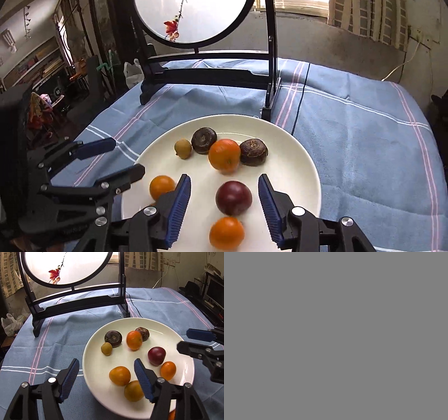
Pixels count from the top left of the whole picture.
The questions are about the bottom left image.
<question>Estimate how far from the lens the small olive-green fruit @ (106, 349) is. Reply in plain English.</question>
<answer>Close to 21.9 cm.</answer>
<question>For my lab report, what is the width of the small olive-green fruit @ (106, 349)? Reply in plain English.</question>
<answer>It measures about 2.8 cm.</answer>
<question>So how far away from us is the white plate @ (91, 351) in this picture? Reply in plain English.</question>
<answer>Roughly 21.6 cm from the viewpoint.</answer>
